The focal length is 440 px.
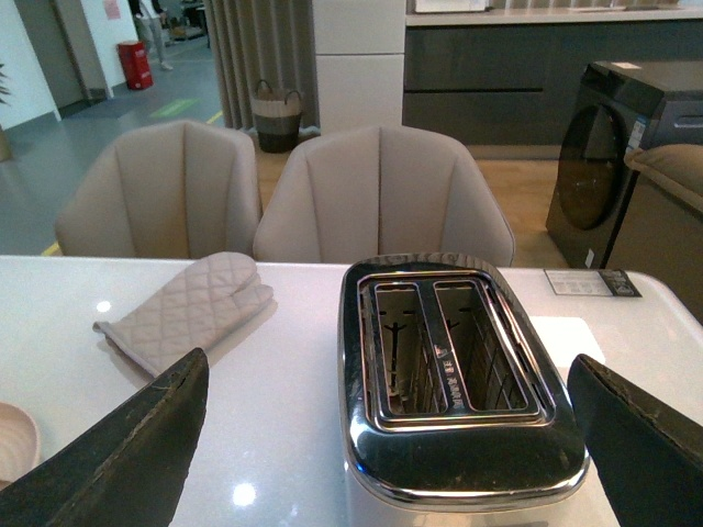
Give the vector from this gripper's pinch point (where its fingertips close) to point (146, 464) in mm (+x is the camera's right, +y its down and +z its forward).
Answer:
(-43, 11, -26)

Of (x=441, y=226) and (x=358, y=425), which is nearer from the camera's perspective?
(x=358, y=425)

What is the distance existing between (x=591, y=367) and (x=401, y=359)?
0.358 m

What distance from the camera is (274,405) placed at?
52.0cm

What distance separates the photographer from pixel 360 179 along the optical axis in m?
0.886

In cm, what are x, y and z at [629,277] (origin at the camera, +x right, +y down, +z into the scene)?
(46.3, 1.5, 72.1)

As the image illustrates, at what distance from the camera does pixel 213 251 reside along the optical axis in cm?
98.4

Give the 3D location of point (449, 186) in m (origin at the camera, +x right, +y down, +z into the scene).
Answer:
(0.194, -0.163, 0.865)

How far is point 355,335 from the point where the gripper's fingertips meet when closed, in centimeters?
23.9

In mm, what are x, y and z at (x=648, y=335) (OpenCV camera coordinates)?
(421, 95, 614)

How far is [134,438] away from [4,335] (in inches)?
28.59

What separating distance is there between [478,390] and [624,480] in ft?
1.102

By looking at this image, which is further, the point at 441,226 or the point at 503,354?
the point at 441,226

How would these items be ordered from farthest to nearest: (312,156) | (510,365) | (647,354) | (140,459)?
(312,156), (647,354), (510,365), (140,459)

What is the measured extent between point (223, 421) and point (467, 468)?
340 millimetres

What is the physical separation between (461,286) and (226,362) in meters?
0.338

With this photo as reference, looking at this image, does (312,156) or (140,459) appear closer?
(140,459)

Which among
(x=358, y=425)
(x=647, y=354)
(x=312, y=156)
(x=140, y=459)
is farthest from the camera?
(x=312, y=156)

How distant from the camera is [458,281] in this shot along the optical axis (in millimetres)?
399

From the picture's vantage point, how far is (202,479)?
444 millimetres

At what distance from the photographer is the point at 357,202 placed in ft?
2.931

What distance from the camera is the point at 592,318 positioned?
25.31 inches

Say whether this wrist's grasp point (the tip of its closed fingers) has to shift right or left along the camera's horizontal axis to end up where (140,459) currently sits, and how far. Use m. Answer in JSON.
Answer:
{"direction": "left", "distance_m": 0.043}

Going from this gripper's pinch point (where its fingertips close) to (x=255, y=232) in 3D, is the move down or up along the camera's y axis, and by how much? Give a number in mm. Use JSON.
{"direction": "up", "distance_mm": 92}

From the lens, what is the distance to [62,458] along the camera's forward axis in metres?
0.066

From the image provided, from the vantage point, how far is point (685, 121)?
1.448 metres

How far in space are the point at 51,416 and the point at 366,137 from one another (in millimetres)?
688
